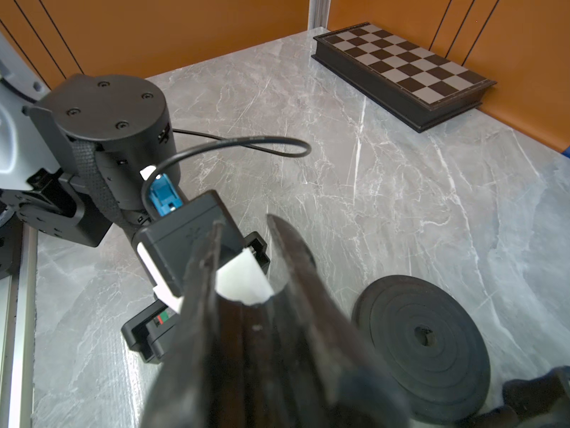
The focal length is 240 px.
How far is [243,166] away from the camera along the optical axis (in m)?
0.360

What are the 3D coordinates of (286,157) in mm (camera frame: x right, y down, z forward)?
(1, -82, 372)

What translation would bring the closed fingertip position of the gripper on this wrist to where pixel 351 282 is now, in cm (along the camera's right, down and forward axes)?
(7.8, 2.0, 17.1)

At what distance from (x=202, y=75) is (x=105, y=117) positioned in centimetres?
46.6

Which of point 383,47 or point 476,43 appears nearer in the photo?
point 476,43

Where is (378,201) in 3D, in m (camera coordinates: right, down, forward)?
(0.122, -0.016, 0.330)

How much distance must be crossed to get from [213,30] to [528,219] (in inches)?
26.71

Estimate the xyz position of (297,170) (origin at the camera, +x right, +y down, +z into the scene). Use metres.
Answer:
(0.017, -0.061, 0.359)

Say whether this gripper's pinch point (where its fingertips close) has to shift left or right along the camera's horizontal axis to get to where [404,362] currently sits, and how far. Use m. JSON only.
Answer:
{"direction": "right", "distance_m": 0.105}

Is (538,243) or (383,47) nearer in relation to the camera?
(538,243)

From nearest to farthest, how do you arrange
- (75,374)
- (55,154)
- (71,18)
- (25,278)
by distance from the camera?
(55,154) → (75,374) → (25,278) → (71,18)

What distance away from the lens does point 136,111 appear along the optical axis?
12.8cm

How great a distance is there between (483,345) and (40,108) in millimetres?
356

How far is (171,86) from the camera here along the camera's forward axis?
1.596 ft

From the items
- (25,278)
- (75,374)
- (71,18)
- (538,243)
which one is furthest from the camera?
(71,18)

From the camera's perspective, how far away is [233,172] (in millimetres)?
353

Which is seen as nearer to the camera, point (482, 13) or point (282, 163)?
point (282, 163)

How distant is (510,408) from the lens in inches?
7.66

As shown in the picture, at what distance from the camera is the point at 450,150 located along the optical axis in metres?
0.390

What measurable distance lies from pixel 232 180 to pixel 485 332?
0.321 meters

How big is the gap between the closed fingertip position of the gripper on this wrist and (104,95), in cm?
15.4

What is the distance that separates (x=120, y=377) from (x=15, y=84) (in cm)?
22.5

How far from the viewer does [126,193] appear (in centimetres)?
14.1

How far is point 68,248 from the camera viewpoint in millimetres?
275

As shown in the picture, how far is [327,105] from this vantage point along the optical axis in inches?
17.84

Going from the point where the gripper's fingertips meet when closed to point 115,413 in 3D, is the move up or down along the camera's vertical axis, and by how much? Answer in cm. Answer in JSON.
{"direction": "down", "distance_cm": 10.9}

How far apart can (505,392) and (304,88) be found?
1.576 feet
